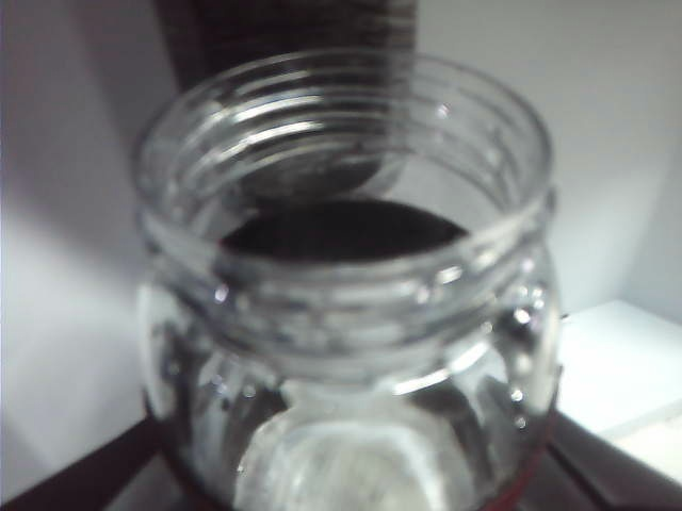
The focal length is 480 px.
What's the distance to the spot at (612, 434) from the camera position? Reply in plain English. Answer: In camera coordinates, the spot at (612, 434) has a depth of 7.7 in.
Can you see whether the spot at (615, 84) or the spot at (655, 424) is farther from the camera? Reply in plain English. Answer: Given the spot at (615, 84) and the spot at (655, 424), the farther one from the lens is the spot at (655, 424).
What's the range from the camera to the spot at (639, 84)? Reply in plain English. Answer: The distance from the camera to the spot at (639, 84) is 6.6 in.
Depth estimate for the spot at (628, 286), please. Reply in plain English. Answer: The depth of the spot at (628, 286) is 9.3 in.
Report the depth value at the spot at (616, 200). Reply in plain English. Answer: The distance between the camera and the spot at (616, 200) comes out to 7.9 in.
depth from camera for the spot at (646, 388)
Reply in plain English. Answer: The distance between the camera and the spot at (646, 388) comes out to 8.2 in.
